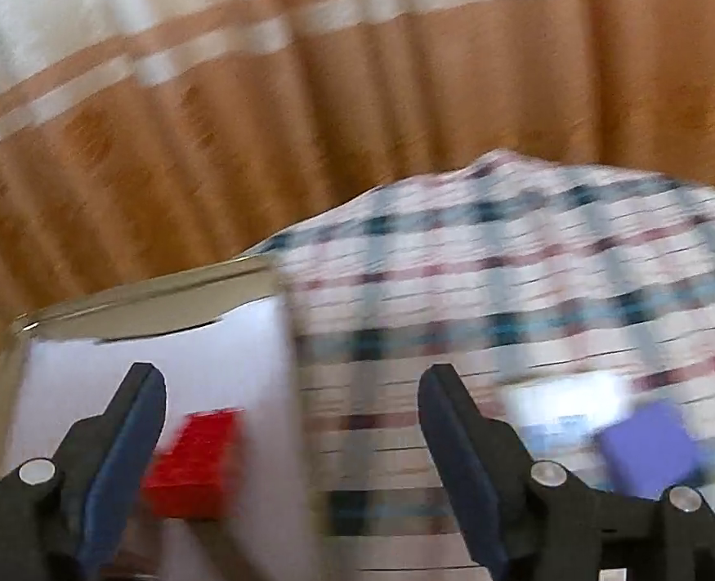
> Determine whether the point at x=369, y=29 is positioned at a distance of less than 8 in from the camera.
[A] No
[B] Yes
A
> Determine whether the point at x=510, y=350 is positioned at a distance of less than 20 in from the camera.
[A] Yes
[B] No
A
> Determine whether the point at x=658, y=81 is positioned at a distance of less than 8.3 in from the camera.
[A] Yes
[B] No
B
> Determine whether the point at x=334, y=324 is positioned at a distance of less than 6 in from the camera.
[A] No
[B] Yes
A
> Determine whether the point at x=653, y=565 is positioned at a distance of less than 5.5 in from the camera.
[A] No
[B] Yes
B
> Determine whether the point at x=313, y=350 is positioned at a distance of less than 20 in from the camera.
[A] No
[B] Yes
B
